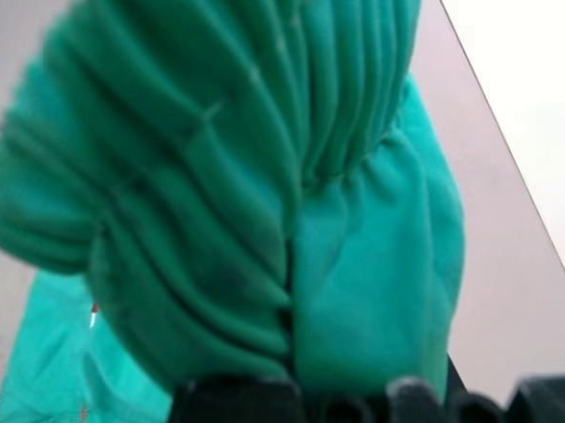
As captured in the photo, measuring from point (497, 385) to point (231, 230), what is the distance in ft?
0.945

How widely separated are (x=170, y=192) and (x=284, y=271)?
0.084 ft

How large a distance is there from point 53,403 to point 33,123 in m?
0.192

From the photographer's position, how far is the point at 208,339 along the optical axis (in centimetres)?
6.6

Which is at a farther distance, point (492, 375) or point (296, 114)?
point (492, 375)

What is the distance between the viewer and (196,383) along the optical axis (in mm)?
62

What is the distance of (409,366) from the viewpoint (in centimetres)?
7.2

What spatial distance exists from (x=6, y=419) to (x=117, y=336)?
193 millimetres

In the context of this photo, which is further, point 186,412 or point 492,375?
point 492,375

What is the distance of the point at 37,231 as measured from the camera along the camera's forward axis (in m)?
0.066

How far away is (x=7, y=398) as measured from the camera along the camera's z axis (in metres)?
0.201

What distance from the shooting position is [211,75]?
2.36 inches

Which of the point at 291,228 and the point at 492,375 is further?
the point at 492,375

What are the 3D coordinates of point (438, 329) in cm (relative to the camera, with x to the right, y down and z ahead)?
(3.3, 2.5, 8.0)

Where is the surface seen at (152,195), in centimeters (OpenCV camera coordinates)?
(-2.2, -0.3, 6.4)

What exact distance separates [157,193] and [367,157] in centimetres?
4.5

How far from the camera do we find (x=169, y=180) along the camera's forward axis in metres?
0.063

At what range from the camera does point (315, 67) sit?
68 mm

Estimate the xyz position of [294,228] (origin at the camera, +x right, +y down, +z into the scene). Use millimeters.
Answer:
(2, 3, 74)

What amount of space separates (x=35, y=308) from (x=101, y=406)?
66 mm

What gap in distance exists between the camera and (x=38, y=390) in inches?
7.77
